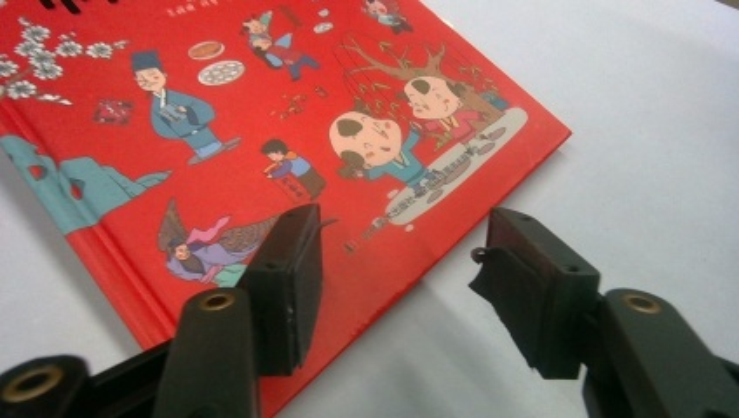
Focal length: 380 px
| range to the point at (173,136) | 0.115 m |
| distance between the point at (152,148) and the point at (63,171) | 0.023 m |
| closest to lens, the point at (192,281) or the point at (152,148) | The point at (192,281) |
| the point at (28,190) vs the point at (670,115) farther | The point at (670,115) |
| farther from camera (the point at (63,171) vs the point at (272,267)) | The point at (63,171) |
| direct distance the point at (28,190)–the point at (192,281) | 0.068 m |
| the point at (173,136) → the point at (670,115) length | 0.241 m |
